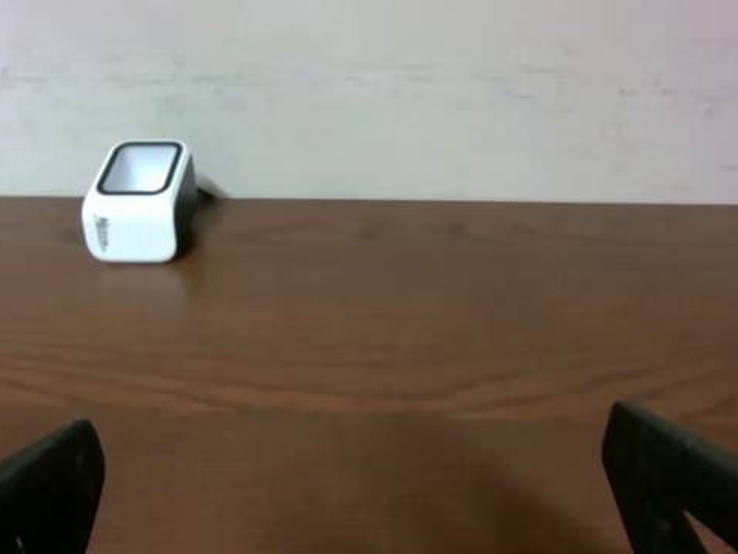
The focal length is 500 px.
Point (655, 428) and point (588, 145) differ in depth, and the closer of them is point (655, 428).
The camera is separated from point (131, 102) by 0.543 m.
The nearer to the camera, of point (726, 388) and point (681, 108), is point (726, 388).
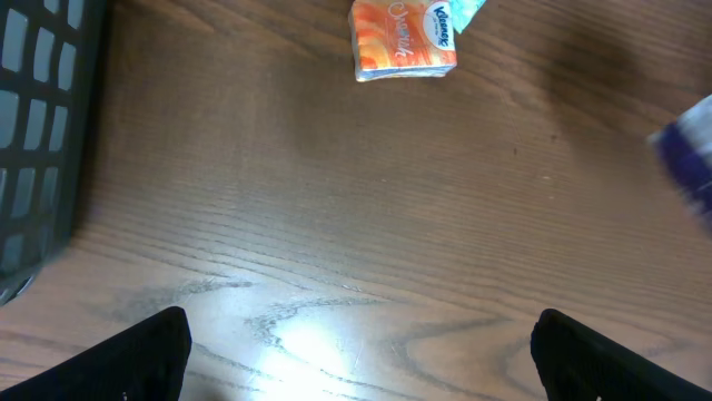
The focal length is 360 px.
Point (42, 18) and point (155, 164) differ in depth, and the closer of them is point (42, 18).
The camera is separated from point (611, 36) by 0.317 m.
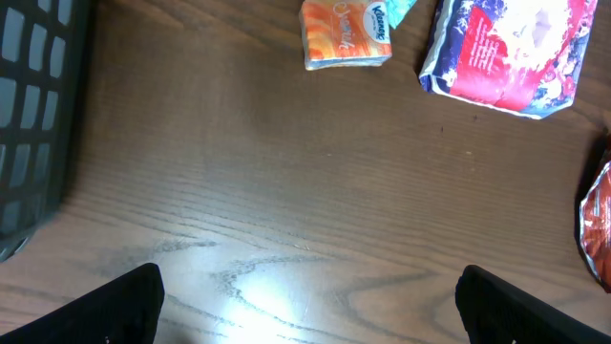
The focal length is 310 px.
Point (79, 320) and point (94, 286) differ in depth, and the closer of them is point (79, 320).
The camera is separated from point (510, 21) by 0.244 m.
